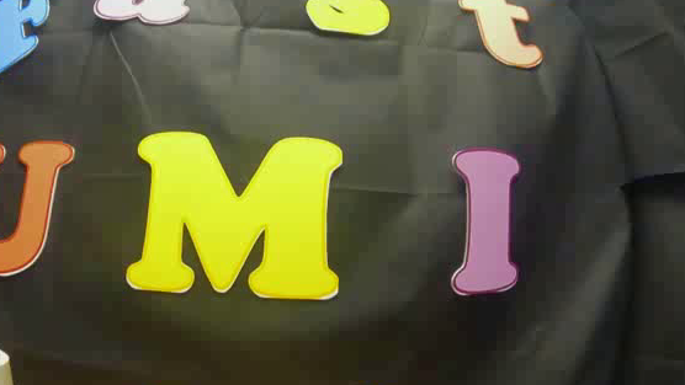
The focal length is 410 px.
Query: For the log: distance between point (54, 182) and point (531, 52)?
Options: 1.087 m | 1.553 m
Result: 1.087 m
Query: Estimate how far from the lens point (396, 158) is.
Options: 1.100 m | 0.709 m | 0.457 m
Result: 0.709 m
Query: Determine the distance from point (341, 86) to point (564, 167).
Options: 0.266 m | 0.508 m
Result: 0.508 m
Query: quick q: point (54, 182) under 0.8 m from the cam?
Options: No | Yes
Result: Yes
